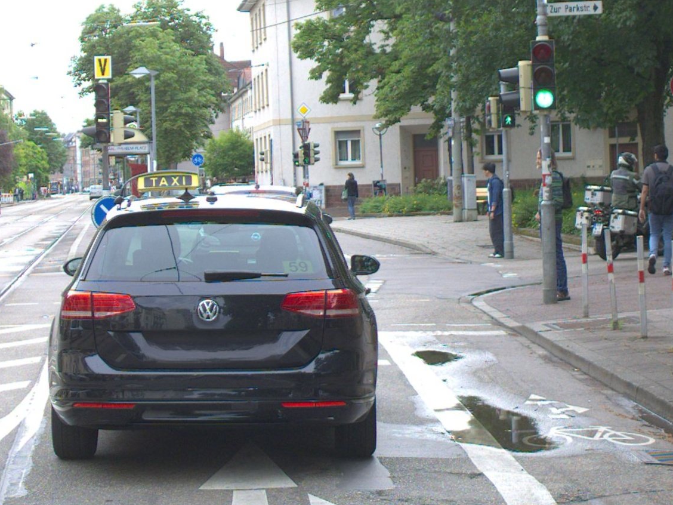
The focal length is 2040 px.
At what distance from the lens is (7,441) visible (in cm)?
1233

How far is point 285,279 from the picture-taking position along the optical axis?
33.4ft

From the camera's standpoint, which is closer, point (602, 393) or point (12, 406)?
point (12, 406)

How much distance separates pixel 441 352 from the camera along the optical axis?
62.3 feet

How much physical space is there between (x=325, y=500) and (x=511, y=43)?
3491 cm

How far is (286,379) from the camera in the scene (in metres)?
10.1

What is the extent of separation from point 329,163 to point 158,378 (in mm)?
68920

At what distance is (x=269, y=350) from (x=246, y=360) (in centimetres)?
19

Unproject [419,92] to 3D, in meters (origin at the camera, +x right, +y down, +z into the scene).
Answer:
(2.96, -5.68, 73.30)

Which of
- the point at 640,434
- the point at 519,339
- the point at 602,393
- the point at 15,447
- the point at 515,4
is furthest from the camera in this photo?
the point at 515,4

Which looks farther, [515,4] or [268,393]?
[515,4]

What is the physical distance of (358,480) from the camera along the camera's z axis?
34.9ft

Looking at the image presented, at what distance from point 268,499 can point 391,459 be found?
105cm

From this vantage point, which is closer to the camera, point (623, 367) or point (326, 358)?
point (326, 358)

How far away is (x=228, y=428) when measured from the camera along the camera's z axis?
401 inches

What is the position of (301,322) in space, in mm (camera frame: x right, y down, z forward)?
(-176, 346, 10174)

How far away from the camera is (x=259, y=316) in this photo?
1010 cm

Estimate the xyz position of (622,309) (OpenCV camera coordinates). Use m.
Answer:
(3.20, 0.63, 23.06)

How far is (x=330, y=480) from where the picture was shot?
1056cm

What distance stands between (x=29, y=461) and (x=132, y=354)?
1.64 m

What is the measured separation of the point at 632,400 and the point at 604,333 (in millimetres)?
4477

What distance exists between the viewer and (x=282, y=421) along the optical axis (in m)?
10.0

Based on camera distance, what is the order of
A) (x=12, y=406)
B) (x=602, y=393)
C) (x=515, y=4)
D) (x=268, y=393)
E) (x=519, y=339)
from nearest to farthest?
(x=268, y=393)
(x=12, y=406)
(x=602, y=393)
(x=519, y=339)
(x=515, y=4)
